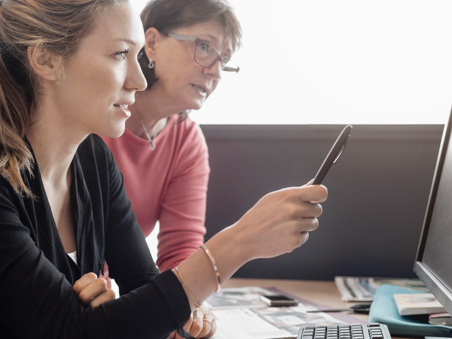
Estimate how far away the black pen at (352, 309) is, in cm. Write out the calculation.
Edge pixels: (307, 310), (369, 310)
Actual size across the view ≈ 14.7 cm
Apparent size = 369 - 307 = 62 px
Focal length ≈ 480 px
Distance = focal length × actual size / apparent size = 480 × 14.7 / 62 = 113.8 cm
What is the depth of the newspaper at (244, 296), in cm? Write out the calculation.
Edge pixels: (209, 297), (274, 294)
Actual size across the view ≈ 16.8 cm
Apparent size = √((274 - 209)² + (297 - 294)²) = 65 px
Distance = focal length × actual size / apparent size = 480 × 16.8 / 65 = 124.1 cm
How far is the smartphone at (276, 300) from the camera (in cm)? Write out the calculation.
Edge pixels: (262, 301), (297, 300)
Actual size across the view ≈ 8.5 cm
Apparent size = √((297 - 262)² + (301 - 300)²) = 35 px
Distance = focal length × actual size / apparent size = 480 × 8.5 / 35 = 116.6 cm
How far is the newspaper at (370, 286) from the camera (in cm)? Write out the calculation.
Edge pixels: (336, 287), (428, 290)
Actual size across the view ≈ 25.9 cm
Apparent size = √((428 - 336)² + (290 - 287)²) = 92 px
Distance = focal length × actual size / apparent size = 480 × 25.9 / 92 = 135.1 cm
